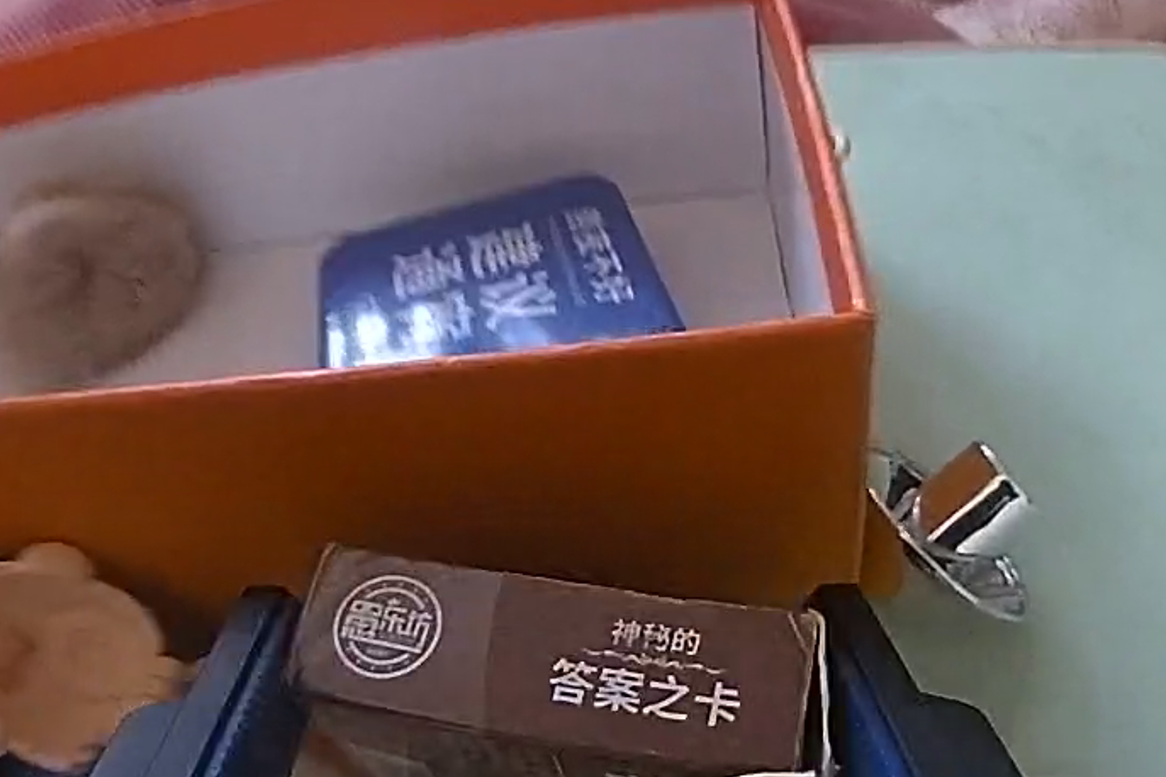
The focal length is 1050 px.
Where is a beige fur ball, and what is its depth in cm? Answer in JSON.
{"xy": [94, 273], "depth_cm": 22.3}
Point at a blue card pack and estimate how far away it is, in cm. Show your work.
Location: (493, 273)
Opposite edges: (318, 289), (649, 252)
Size in the image = √((649 − 318)² + (289 − 252)²) = 333 px
True size ≈ 6.5 cm
Depth = focal length × true size / size in the image = 1050 × 6.5 / 333 = 20.5 cm
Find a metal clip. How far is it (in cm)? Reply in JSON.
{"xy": [959, 528], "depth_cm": 14.0}
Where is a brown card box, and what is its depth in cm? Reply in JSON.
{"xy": [569, 681], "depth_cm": 10.6}
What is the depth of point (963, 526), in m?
0.140
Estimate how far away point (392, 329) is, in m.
0.188
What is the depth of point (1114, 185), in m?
0.218
